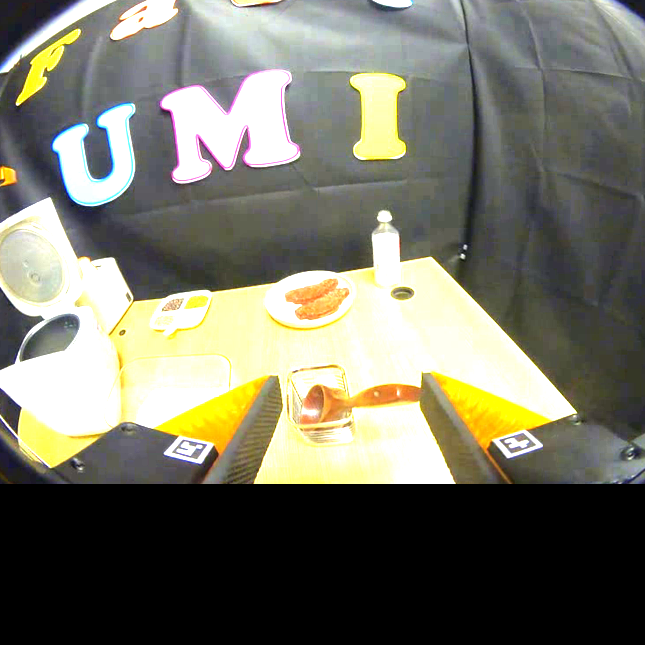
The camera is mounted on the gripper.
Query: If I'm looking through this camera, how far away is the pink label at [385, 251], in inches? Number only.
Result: 23.1
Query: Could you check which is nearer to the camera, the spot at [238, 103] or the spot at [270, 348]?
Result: spot at [270, 348]
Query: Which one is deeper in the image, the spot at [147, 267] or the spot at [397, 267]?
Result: spot at [147, 267]
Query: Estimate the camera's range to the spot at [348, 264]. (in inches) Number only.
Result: 34.2
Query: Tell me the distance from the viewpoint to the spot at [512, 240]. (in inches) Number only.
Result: 28.8
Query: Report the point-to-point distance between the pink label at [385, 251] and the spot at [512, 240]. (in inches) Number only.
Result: 18.6
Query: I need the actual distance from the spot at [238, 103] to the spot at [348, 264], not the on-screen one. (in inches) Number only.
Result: 24.6
